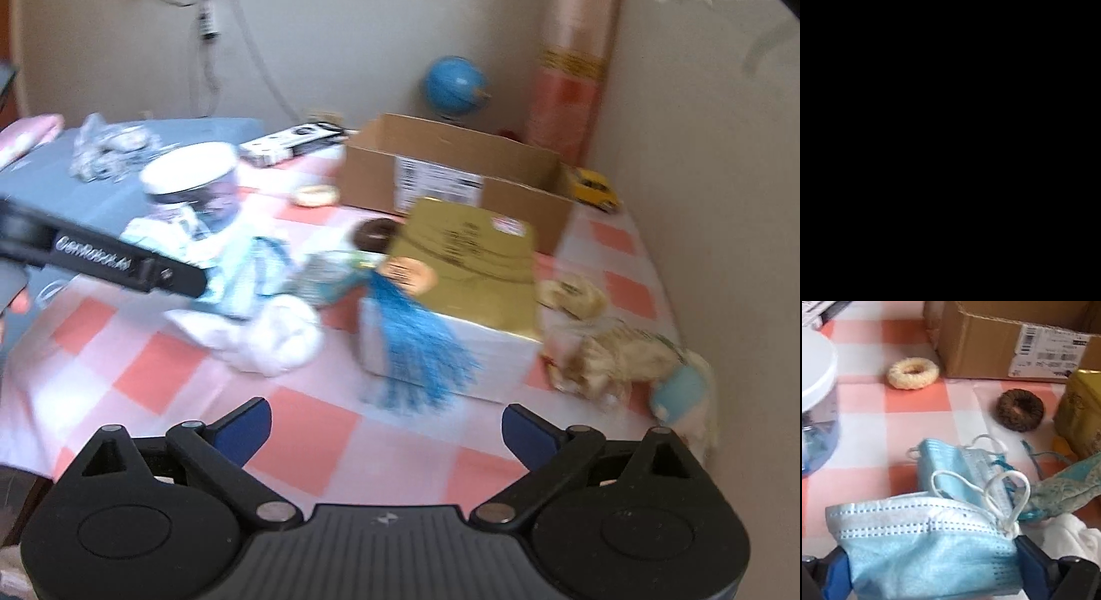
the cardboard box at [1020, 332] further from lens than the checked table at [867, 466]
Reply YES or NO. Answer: YES
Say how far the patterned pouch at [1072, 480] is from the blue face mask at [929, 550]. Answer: 11.7 cm or so.
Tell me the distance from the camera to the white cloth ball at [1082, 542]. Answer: About 18.5 cm.
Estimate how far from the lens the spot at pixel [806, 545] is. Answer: That's 19.6 cm.
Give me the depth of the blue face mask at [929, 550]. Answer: I'd say 11.8 cm.
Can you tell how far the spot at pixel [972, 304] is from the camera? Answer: 40.1 cm or so.
